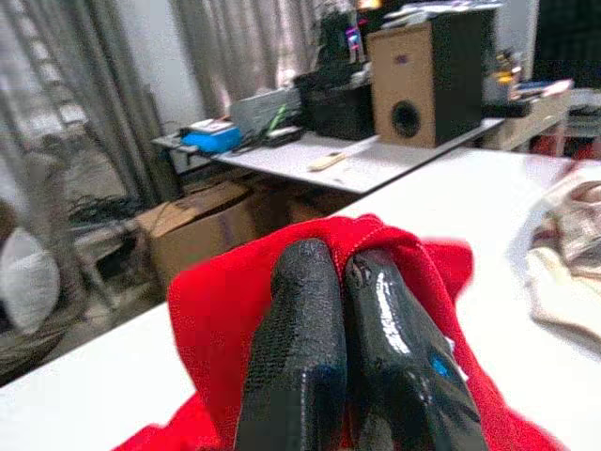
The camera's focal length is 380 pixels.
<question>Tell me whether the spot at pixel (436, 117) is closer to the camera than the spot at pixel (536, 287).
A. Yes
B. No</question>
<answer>B. No</answer>
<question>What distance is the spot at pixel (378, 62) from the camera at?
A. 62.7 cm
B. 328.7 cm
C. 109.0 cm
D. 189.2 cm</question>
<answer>C. 109.0 cm</answer>
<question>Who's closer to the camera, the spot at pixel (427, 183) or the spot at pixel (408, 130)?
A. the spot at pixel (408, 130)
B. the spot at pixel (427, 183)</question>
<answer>B. the spot at pixel (427, 183)</answer>
